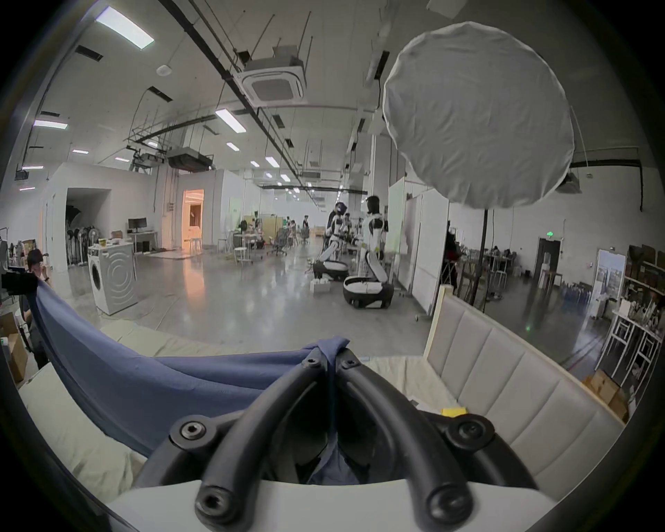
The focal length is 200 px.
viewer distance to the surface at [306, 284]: 360 cm
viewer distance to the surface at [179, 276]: 330 cm
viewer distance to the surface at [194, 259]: 476 cm
